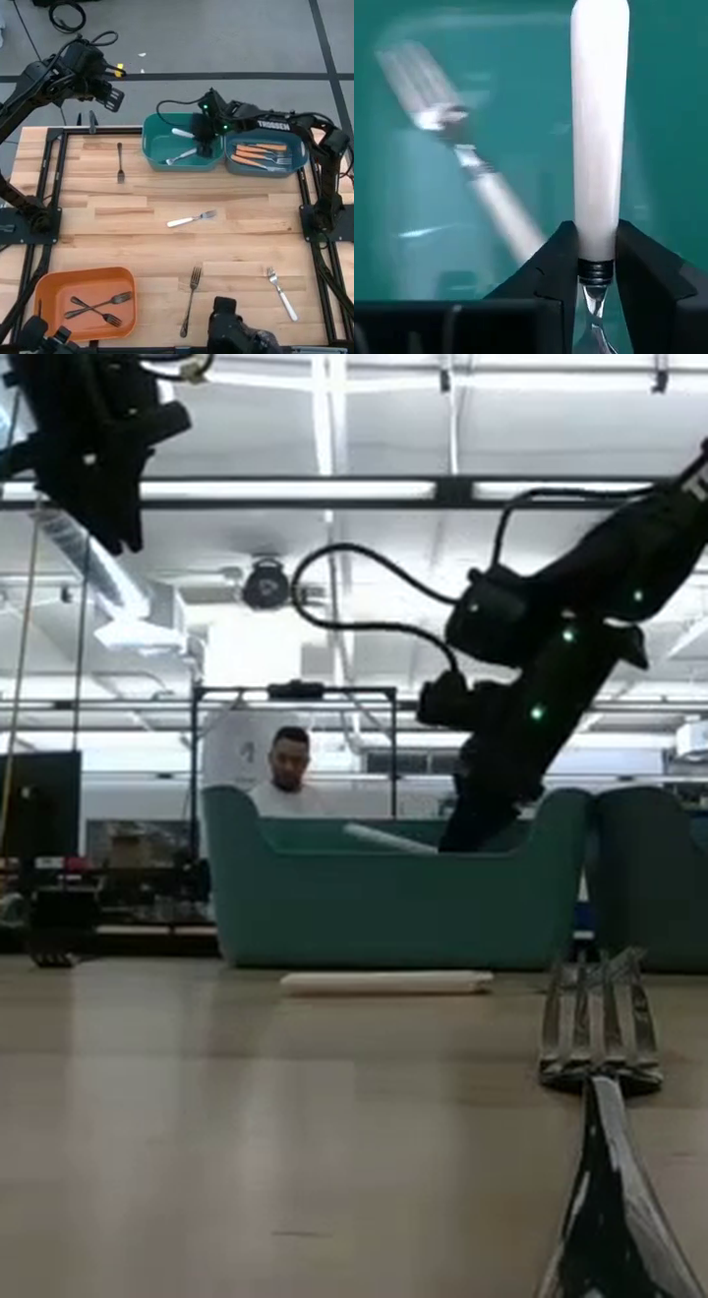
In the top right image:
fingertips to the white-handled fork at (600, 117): 43 millimeters
